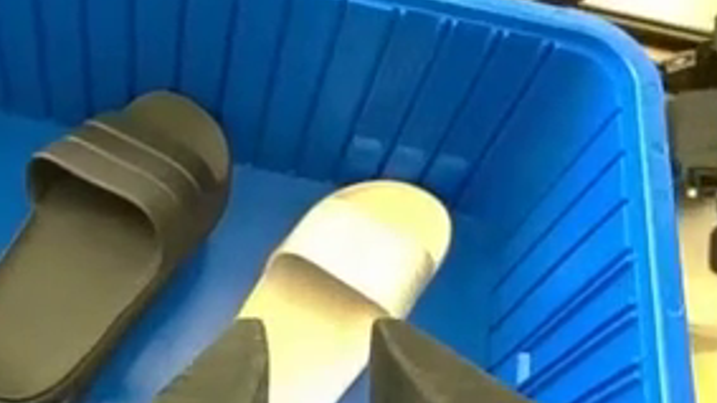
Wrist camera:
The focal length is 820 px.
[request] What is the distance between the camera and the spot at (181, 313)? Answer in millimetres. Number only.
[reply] 552
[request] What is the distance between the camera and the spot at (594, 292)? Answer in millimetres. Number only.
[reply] 471
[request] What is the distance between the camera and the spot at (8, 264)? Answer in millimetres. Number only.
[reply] 466
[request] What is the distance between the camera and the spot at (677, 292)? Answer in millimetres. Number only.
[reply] 425
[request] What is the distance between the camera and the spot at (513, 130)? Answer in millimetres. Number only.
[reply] 545
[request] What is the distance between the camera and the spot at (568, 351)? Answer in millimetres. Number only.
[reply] 480
